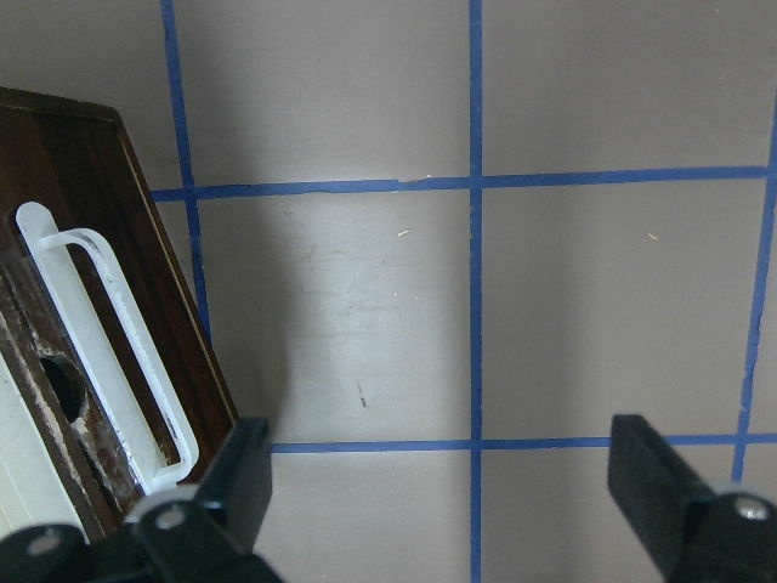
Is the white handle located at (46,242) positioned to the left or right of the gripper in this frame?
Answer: Left
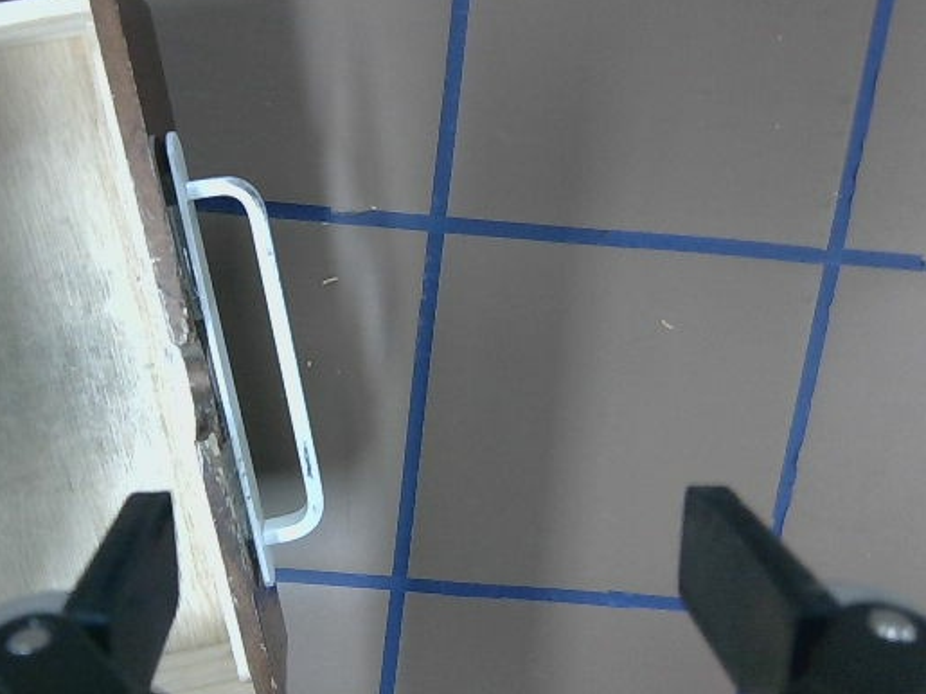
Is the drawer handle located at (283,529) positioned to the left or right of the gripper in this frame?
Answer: Left
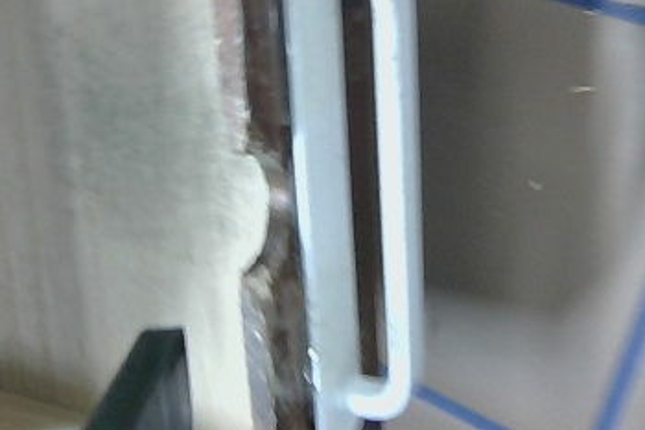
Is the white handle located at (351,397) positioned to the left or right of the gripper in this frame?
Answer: Left
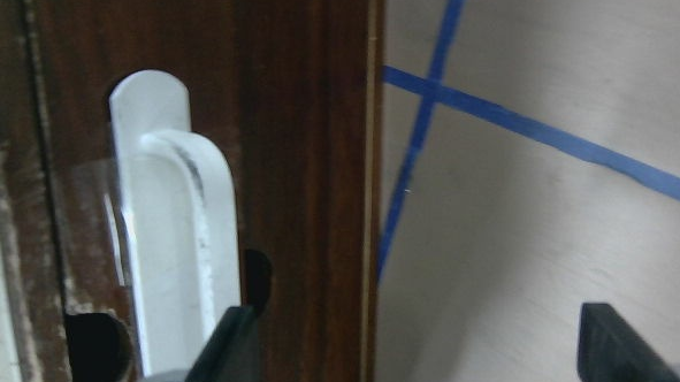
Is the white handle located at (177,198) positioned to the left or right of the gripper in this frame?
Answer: Left
